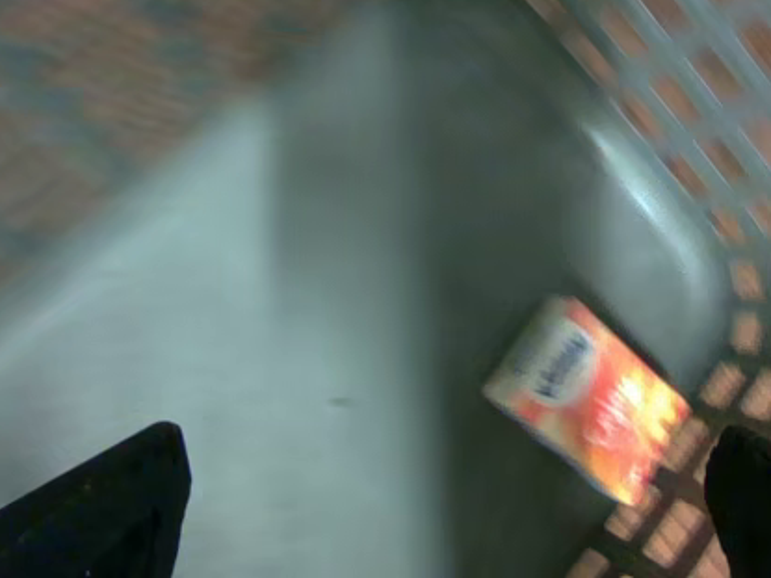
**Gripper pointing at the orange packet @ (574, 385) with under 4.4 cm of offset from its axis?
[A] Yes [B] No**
B

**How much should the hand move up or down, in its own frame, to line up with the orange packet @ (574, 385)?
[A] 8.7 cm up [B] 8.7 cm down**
B

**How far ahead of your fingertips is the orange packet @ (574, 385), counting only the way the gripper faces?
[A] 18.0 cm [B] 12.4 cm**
B

